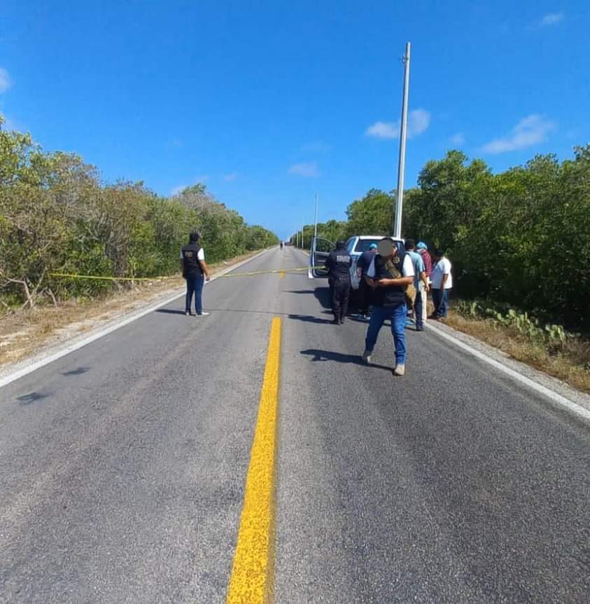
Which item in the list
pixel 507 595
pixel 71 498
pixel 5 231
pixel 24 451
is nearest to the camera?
pixel 507 595

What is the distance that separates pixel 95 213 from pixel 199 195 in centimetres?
2072

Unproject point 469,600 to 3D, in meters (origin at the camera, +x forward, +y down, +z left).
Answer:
(1.87, 1.37, -0.80)

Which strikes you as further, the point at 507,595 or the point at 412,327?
the point at 412,327

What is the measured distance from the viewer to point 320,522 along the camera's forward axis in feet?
7.81

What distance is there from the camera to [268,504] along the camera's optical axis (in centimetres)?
255

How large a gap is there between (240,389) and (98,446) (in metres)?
1.61

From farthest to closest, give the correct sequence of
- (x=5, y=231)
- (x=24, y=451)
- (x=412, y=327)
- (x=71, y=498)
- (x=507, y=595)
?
(x=5, y=231) > (x=412, y=327) > (x=24, y=451) > (x=71, y=498) > (x=507, y=595)

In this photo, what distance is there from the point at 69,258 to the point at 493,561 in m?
13.1

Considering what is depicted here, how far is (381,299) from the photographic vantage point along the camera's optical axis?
5.27m

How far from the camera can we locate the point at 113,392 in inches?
174

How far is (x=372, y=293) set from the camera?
546 cm

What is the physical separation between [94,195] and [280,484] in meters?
13.3

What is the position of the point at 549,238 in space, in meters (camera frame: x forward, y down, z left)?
(9.30, -1.45, -5.81)

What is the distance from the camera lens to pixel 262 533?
229 centimetres

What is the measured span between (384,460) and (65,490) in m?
2.22

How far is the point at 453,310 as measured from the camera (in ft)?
35.4

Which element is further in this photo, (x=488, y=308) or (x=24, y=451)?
(x=488, y=308)

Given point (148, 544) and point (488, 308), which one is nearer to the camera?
point (148, 544)

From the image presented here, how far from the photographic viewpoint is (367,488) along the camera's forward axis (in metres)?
2.72

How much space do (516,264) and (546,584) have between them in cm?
994

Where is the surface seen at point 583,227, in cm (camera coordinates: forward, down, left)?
(855, -157, -607)

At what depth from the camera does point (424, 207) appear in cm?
2134
